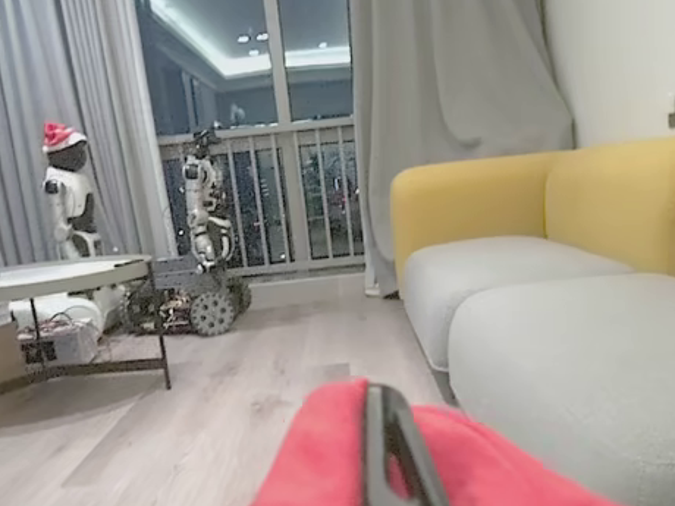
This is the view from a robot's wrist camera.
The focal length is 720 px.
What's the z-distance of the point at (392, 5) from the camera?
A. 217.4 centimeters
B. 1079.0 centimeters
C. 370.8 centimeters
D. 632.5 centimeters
C.
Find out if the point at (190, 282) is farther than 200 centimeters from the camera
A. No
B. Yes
B.
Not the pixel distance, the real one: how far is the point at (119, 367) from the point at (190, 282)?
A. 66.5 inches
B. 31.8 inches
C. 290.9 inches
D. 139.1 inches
B.
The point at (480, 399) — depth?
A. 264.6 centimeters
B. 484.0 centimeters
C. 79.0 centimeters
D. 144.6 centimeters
D.
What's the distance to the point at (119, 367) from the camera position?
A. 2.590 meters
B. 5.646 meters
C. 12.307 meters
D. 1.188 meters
A.
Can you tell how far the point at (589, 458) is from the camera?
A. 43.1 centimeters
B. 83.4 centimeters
B.
